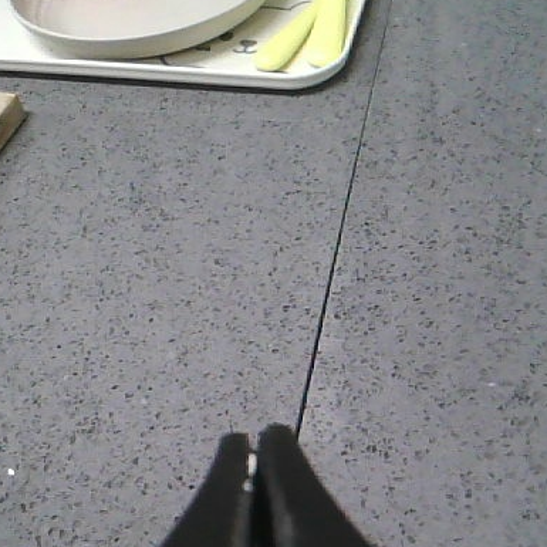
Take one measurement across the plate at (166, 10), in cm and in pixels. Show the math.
Real span: about 16.8 cm
Edges: (14, 12), (252, 12)
Apparent span = 252 - 14 = 238 px
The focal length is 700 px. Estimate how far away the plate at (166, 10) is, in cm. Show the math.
Depth = focal length * real span / apparent span = 700 * 16.8 / 238 = 49.4 cm
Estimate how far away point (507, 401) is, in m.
0.279
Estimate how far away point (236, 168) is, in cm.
39.1
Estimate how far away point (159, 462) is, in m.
0.279
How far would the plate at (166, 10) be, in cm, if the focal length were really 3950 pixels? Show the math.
Depth = focal length * real span / apparent span = 3950 * 16.8 / 238 = 278.8 cm
